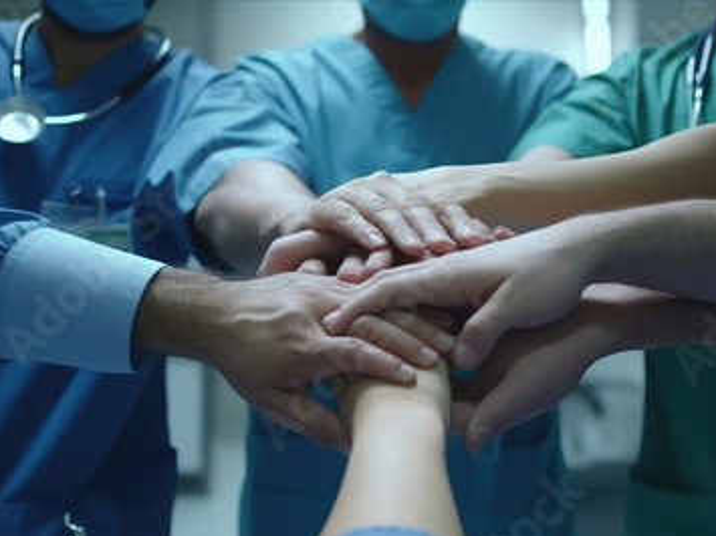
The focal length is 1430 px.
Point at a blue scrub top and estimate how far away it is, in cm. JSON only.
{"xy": [374, 113], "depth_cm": 154.6}
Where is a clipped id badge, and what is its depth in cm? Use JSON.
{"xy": [87, 220], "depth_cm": 141.4}
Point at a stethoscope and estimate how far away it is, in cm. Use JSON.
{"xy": [35, 117], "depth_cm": 141.7}
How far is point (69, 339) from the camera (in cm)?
123.1
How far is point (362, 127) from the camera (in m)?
1.54
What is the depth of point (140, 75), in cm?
147.2
